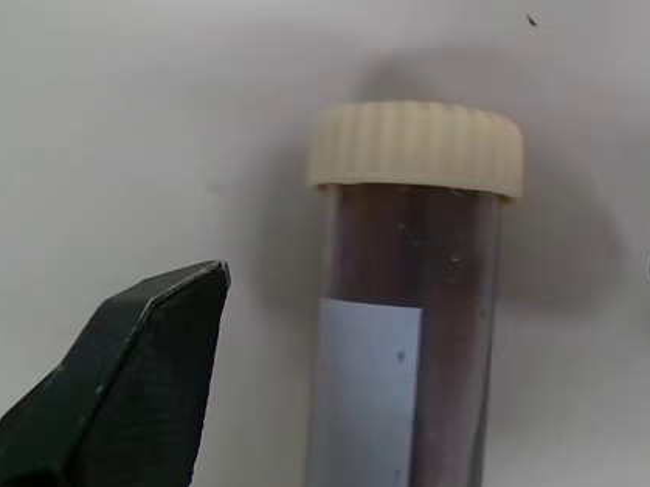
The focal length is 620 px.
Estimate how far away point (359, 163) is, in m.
0.092
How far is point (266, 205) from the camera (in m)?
0.112
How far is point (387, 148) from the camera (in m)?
0.090
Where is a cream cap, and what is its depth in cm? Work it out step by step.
Location: (408, 143)
Edges: (312, 140), (522, 153)
Size in pixels = √((522 − 312)² + (153 − 140)²) = 210 px
True size ≈ 3.3 cm
Depth = focal length × true size ÷ size in pixels = 620 × 3.3 ÷ 210 = 9.7 cm
